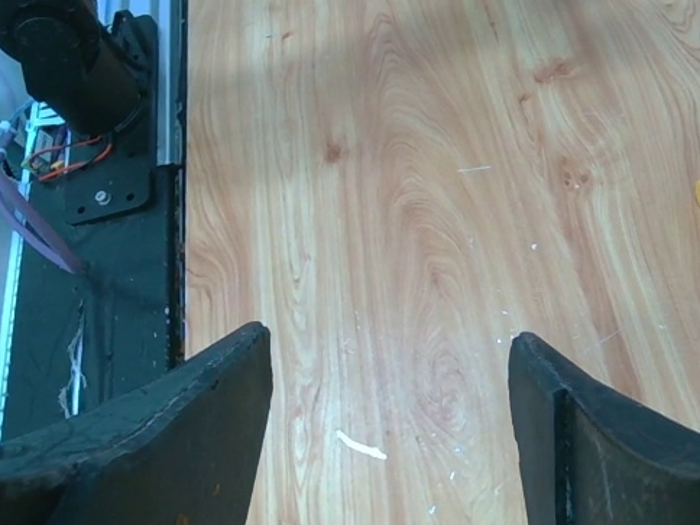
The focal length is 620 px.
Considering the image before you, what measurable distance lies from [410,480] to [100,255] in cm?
27.9

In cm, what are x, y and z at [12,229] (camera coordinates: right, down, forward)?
(-26.0, -2.6, 50.7)

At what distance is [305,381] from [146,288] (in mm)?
140

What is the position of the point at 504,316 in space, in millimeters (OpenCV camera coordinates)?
(94, 33, 370)

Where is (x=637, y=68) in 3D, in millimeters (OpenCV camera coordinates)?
(201, -136, 416)

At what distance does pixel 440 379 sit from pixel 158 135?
300mm

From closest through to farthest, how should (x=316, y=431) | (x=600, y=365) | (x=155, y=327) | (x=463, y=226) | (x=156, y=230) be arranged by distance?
(x=600, y=365) → (x=316, y=431) → (x=463, y=226) → (x=155, y=327) → (x=156, y=230)

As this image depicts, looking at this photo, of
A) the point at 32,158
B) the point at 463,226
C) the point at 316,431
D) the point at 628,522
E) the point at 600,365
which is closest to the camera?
the point at 628,522

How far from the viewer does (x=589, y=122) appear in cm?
40.9

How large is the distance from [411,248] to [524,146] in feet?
0.345

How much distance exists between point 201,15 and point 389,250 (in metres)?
0.300

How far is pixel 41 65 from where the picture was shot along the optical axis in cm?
42.7

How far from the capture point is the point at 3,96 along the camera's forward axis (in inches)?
22.72

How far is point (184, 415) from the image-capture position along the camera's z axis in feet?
0.320

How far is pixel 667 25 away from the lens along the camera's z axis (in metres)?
0.424

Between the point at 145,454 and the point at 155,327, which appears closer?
the point at 145,454

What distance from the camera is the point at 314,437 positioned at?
0.372 metres

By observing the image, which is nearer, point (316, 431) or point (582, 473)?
point (582, 473)

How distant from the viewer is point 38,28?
406mm

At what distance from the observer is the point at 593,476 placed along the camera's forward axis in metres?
0.073

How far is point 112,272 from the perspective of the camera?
46.2cm

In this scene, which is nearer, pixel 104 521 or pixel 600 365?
pixel 104 521

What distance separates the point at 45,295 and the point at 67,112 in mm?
135
